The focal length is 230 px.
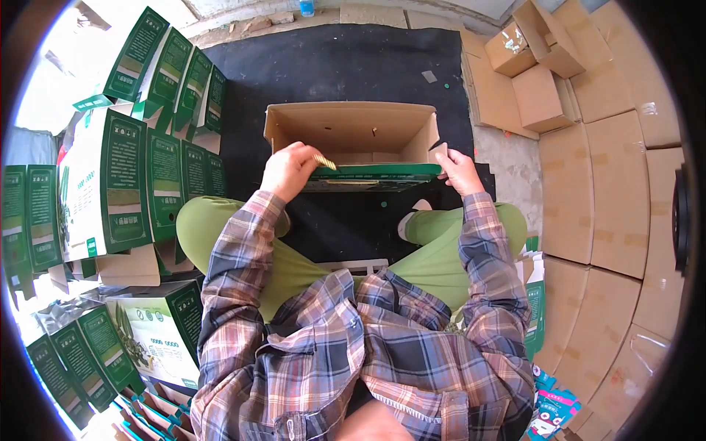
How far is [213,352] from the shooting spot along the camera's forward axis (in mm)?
207

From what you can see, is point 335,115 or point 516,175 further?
point 516,175

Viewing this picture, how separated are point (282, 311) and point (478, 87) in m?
0.998

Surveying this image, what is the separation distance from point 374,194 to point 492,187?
0.497m

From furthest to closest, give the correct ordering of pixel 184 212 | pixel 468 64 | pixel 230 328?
pixel 468 64 → pixel 184 212 → pixel 230 328

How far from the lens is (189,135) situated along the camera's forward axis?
22.88 inches

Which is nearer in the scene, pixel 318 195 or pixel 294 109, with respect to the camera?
pixel 294 109

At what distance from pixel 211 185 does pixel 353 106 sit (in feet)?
1.624

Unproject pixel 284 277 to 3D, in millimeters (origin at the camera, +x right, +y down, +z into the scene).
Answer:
(-120, 113, 412)

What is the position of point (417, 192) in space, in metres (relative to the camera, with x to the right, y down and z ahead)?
(0.249, -0.094, 0.763)

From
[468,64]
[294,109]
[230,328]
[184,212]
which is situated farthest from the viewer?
[468,64]

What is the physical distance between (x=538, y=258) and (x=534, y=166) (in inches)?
16.98

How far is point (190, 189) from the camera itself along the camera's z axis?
0.505 m

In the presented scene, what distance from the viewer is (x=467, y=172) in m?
0.359

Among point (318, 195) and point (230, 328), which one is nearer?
point (230, 328)

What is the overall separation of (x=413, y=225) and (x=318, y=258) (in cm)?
34.2

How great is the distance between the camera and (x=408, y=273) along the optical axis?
0.441 metres

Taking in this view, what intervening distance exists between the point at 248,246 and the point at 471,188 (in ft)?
1.255

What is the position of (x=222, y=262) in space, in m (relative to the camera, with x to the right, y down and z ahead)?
(-0.187, 0.065, 0.297)

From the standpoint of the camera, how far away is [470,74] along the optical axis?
0.672 meters

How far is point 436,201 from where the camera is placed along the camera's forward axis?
755 millimetres

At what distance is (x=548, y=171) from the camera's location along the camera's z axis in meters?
0.714

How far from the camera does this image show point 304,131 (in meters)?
0.503
